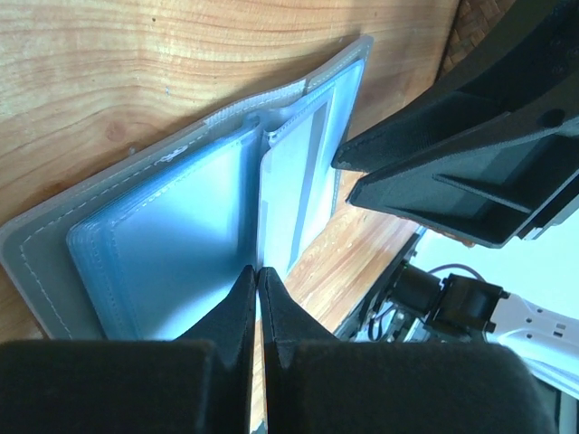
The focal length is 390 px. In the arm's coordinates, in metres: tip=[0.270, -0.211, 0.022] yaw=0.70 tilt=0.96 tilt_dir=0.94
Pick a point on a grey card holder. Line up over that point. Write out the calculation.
Grey card holder: at (126, 255)
Spot straight below the gripper: (227, 251)
Offset right in the picture ≈ -0.047 m
Offset up in the picture ≈ 0.039 m
Picture right, in the arm's axes = (cos(yaw), sin(yaw)) = (cos(0.70), sin(0.70)) = (0.765, 0.644)
Picture up, in the arm's axes = (-sin(yaw), cos(yaw)) = (-0.644, 0.765)
Move = offset right · picture right + offset up · picture up = -0.047 · (0.765, 0.644) + 0.039 · (-0.644, 0.765) = (-0.061, 0.000) m
Target = tip + move = (0.270, -0.211) + (-0.061, 0.000) = (0.209, -0.211) m
Length of the move = √((-0.061)² + 0.000²) = 0.061 m
Already lined up (within 0.02 m)? 0.061 ≥ 0.02, so no
